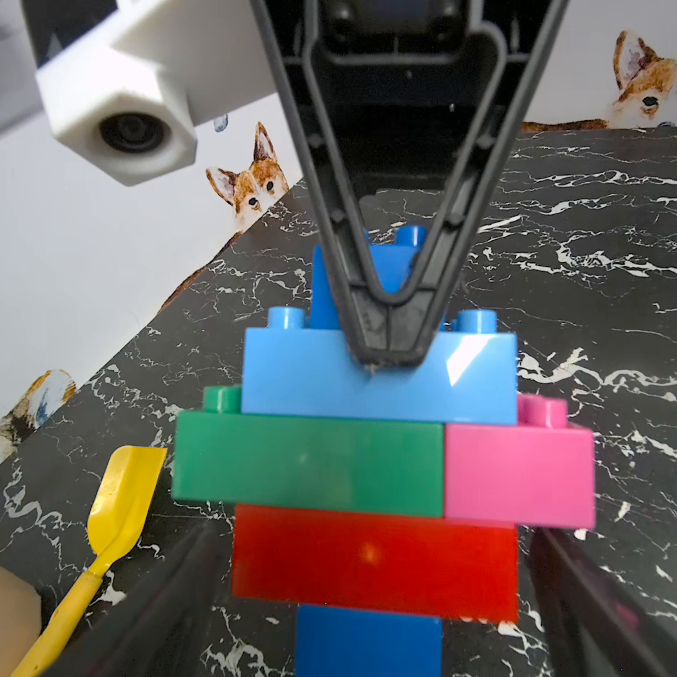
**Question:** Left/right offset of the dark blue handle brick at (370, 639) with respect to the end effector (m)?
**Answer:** 0.002 metres to the left

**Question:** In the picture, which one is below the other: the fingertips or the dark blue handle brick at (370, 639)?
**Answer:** the dark blue handle brick at (370, 639)

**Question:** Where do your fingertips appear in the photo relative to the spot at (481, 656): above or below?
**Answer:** above

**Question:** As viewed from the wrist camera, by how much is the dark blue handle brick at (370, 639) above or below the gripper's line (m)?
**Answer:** 0.010 metres down

